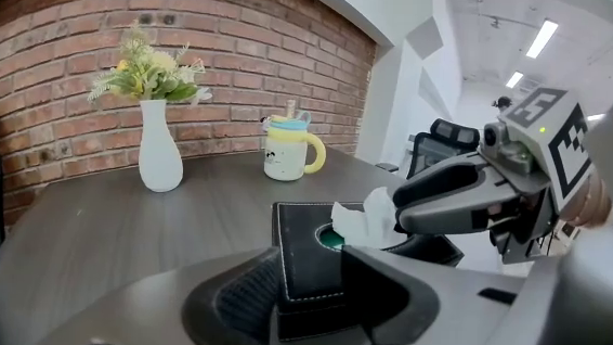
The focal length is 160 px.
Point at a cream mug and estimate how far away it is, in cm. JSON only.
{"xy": [287, 140], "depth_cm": 40.9}
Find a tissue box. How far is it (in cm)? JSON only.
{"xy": [312, 302], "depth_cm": 9.3}
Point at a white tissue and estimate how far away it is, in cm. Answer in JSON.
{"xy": [369, 229], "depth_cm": 16.0}
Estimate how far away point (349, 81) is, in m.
0.850
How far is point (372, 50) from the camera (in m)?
0.872
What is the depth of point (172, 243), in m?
0.199
